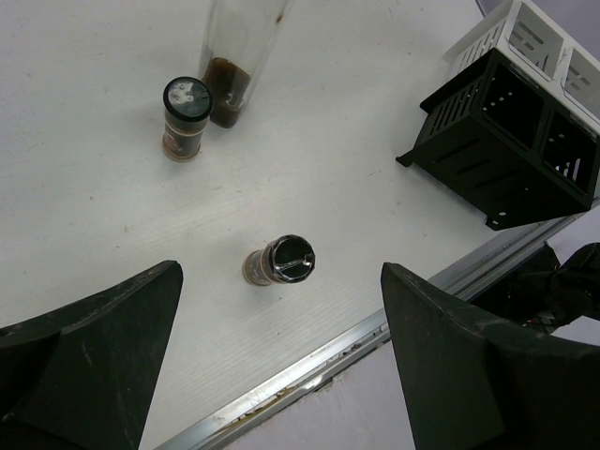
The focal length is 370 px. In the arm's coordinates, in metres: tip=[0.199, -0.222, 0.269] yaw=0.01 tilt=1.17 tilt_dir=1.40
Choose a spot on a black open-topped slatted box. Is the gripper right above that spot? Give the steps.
Black open-topped slatted box: at (499, 141)
Going straight down, the gripper lands at: (198, 300)
Offset right in the image ≈ 0.284 m
Offset up in the image ≈ 0.164 m
Image right, in the arm's axes = (cos(yaw), sin(yaw)) = (cos(0.01), sin(0.01)) = (1.000, 0.010)
Image up, in the arm's axes = (-sin(yaw), cos(yaw)) = (-0.010, 1.000)
Move = offset right · image right + offset up · image up = 0.284 · (1.000, 0.010) + 0.164 · (-0.010, 1.000) = (0.282, 0.167) m
Goal = tip + move = (0.199, -0.222) + (0.282, 0.167) = (0.481, -0.055) m
Distance to move = √(0.282² + 0.167²) = 0.328 m
Lined up (within 0.02 m)? 0.328 ≥ 0.02, so no
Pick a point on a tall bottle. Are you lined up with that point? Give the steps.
Tall bottle: at (242, 27)
Going straight down, the gripper lands at: (198, 300)
Offset right in the image ≈ -0.002 m
Offset up in the image ≈ 0.190 m
Image right, in the arm's axes = (cos(yaw), sin(yaw)) = (cos(0.01), sin(0.01)) = (1.000, 0.010)
Image up, in the arm's axes = (-sin(yaw), cos(yaw)) = (-0.010, 1.000)
Move = offset right · image right + offset up · image up = -0.002 · (1.000, 0.010) + 0.190 · (-0.010, 1.000) = (-0.004, 0.190) m
Goal = tip + move = (0.199, -0.222) + (-0.004, 0.190) = (0.195, -0.032) m
Distance to move = √((-0.004)² + 0.190²) = 0.190 m
Lined up (within 0.02 m)? 0.190 ≥ 0.02, so no
